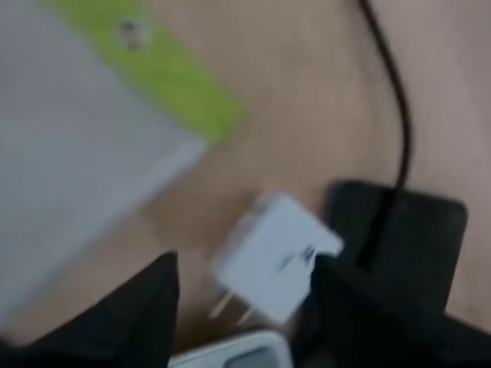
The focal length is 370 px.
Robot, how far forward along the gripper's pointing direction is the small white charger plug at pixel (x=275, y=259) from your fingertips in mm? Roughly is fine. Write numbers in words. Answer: thirty-seven millimetres
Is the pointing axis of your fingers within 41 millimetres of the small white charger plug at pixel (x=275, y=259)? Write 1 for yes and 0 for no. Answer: 1
